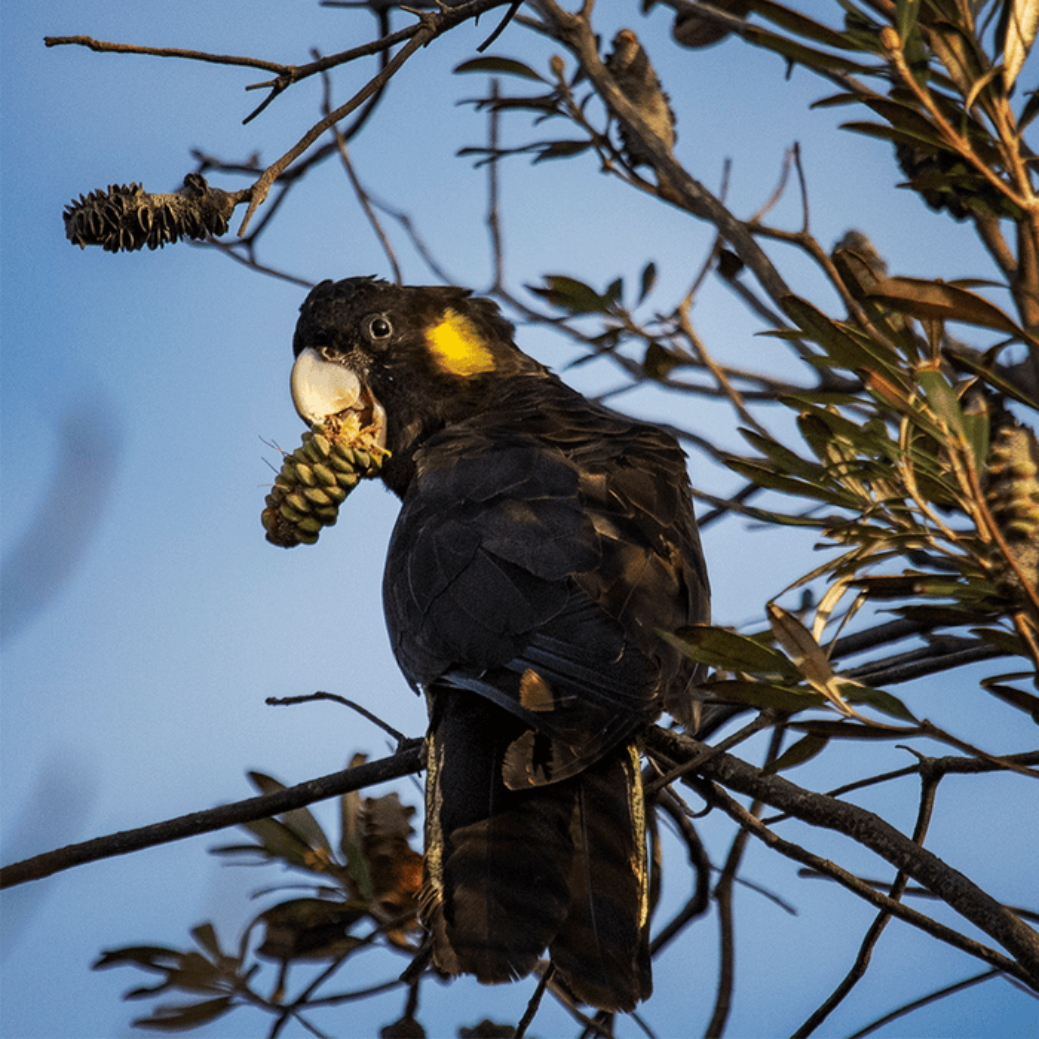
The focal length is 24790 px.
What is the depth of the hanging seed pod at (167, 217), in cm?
1168.9
